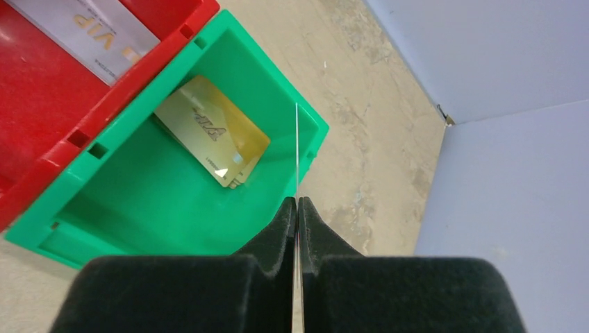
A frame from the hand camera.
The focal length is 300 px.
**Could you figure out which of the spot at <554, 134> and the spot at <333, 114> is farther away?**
The spot at <554, 134>

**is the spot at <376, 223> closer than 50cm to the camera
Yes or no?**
Yes

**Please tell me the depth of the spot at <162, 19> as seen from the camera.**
23.4cm

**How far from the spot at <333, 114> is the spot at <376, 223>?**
16.0cm

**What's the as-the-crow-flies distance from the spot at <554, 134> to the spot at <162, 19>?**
54.9cm

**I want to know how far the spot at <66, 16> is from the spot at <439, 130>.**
54.2cm

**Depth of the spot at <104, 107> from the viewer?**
15.3cm

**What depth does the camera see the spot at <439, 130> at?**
55.1cm

